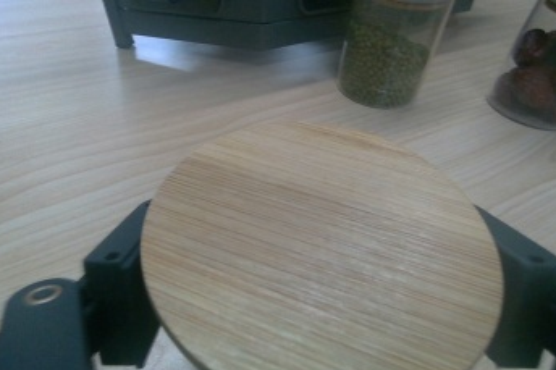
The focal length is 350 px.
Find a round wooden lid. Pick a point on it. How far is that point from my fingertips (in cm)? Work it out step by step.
Where the fingertips would meet: pixel (304, 217), depth ≈ 11.4 cm
Round wooden lid: pixel (320, 262), depth ≈ 6.0 cm
Forward = object depth − fingertip depth = 6.0 − 11.4 = -5.4 cm
Right of the fingertips ≈ -0.2 cm
Down from the fingertips ≈ 0.4 cm
Distance = √(forward² + right² + down²) = √((-5.4)² + (-0.2)² + 0.4²) = 5.4 cm
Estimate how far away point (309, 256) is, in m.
0.06
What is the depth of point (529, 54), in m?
0.24
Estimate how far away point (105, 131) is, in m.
0.23
